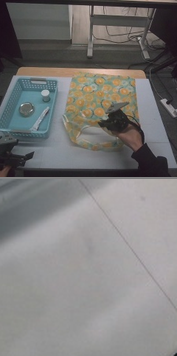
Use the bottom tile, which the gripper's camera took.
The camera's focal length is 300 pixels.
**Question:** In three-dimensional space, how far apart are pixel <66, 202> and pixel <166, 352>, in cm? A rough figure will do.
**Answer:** About 8 centimetres.

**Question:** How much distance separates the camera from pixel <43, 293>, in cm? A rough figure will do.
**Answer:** About 13 centimetres.

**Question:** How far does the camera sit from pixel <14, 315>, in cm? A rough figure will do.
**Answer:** About 12 centimetres.

